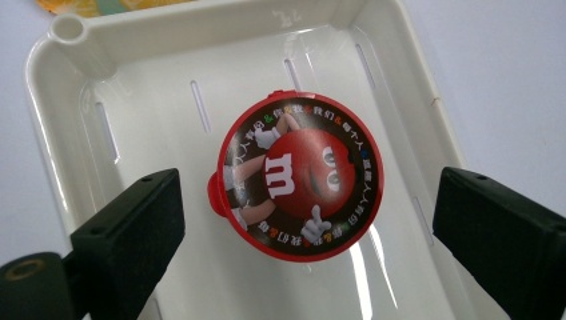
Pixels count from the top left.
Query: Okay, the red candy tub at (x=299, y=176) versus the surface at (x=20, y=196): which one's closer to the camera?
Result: the red candy tub at (x=299, y=176)
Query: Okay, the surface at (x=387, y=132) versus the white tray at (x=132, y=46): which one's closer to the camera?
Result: the white tray at (x=132, y=46)
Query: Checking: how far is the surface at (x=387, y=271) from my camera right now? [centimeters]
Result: ~19 centimeters
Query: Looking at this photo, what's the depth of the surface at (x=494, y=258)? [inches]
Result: ~3 inches
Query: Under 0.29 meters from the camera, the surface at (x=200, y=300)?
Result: yes
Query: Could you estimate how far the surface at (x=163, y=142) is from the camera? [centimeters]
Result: ~17 centimeters
